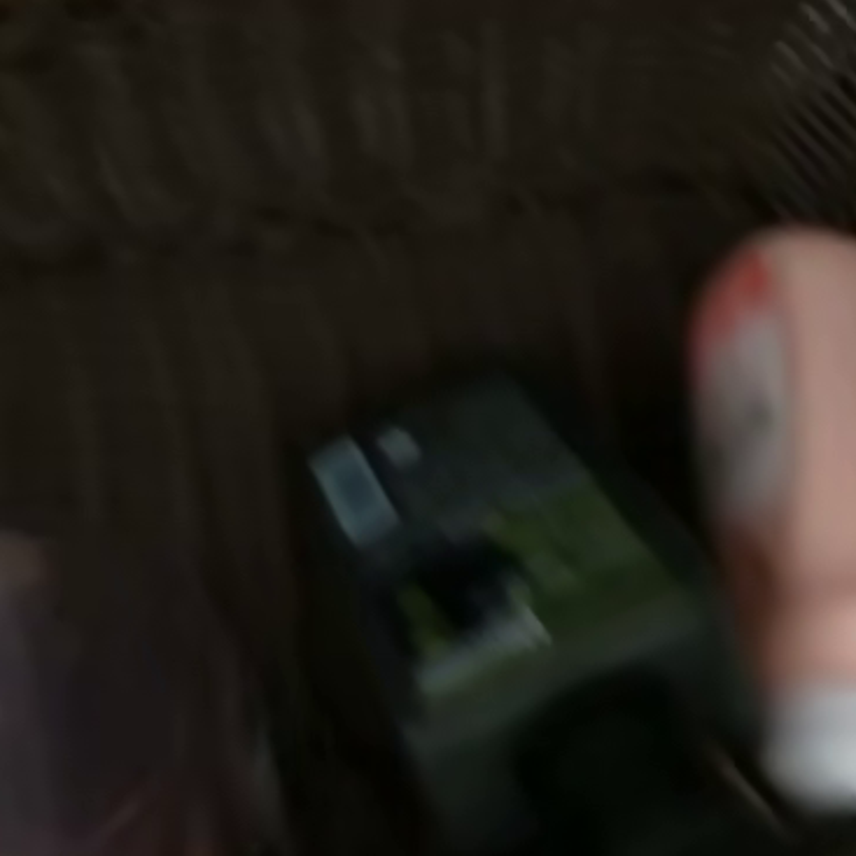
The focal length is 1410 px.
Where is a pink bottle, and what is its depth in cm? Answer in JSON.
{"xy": [808, 521], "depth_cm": 26.0}
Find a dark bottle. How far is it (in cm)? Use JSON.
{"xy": [493, 588], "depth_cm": 26.7}
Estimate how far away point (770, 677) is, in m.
0.258
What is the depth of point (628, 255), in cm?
34.8
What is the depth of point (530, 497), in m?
0.278
